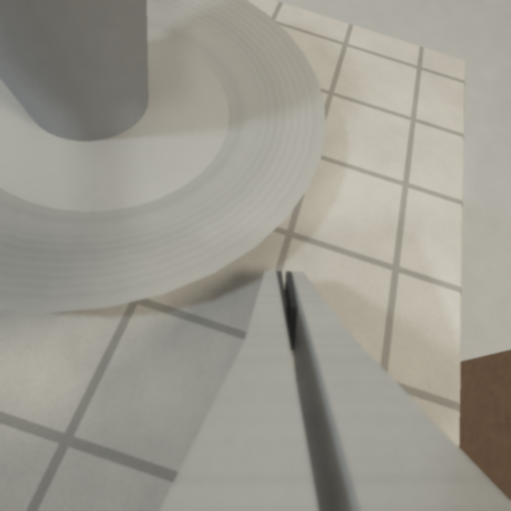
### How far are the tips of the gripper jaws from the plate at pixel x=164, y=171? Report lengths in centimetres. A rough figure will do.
7 cm.

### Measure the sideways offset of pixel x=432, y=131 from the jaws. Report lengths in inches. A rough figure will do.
Right: 3 in.

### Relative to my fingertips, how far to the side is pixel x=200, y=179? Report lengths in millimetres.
Left: 30 mm.

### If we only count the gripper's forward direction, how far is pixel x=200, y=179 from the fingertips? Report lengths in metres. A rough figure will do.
0.04 m.

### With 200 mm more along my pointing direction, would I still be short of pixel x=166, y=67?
No.

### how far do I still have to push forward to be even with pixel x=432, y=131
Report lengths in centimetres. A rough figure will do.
9 cm.

